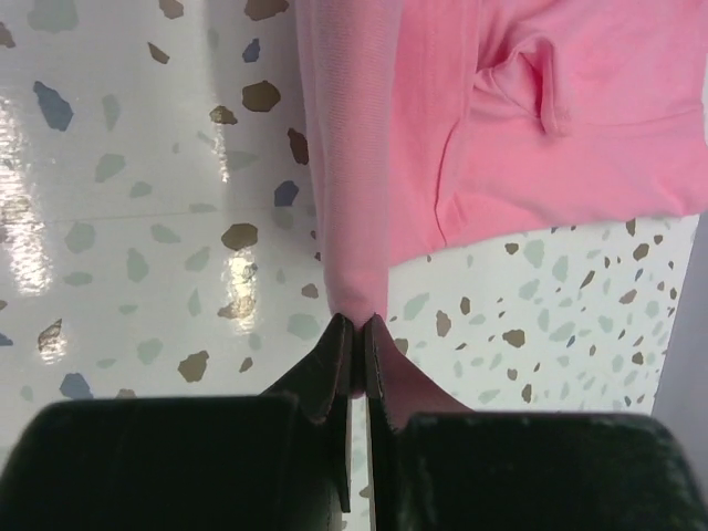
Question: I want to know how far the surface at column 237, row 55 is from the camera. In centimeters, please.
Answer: 20.5

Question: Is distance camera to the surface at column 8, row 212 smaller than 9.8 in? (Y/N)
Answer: Y

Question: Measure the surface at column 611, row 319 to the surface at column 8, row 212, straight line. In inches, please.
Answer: 16.5

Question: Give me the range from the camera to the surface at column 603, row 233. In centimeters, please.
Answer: 33.8

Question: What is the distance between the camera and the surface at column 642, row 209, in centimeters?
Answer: 32.7

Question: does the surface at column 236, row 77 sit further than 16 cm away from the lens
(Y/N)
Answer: Y

